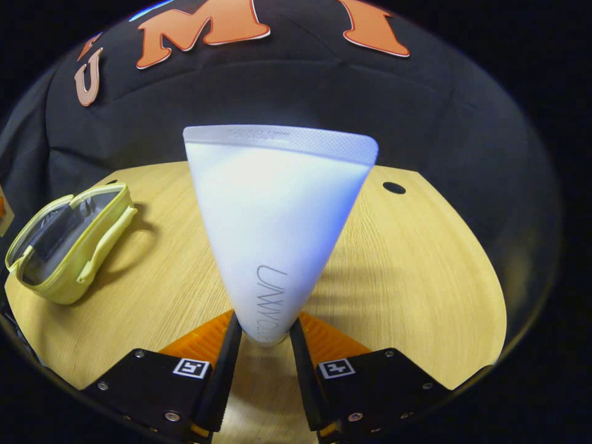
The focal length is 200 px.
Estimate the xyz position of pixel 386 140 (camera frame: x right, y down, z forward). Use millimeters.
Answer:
(237, -229, 423)

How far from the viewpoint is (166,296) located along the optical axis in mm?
174

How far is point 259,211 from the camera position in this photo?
0.06 metres

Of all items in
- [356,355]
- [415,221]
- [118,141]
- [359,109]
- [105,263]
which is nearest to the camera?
[356,355]

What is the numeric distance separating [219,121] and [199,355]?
520mm

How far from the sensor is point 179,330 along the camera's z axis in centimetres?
14.3

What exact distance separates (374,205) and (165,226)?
1.192ft

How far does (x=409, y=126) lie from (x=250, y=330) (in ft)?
1.78

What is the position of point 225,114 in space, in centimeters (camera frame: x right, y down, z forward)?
(-15.8, -30.3, 39.4)

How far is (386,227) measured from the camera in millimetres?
289

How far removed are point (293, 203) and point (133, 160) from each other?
0.75 metres

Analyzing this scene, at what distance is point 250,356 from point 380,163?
0.54m

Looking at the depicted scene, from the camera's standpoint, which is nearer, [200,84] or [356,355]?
[356,355]

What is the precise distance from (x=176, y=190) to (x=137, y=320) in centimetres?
32.1

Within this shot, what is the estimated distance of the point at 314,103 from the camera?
36.9cm

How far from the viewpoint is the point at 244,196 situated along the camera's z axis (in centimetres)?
5.2

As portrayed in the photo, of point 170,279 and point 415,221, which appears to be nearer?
point 170,279

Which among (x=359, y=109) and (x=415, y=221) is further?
(x=359, y=109)

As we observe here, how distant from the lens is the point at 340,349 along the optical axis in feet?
0.28

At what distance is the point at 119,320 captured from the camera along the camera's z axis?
128 millimetres

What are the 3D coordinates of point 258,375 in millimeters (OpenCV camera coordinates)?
(-24, 147, 115)

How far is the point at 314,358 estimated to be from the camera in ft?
0.26

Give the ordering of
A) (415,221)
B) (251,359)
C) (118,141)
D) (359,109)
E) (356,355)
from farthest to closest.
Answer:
(118,141), (359,109), (415,221), (251,359), (356,355)
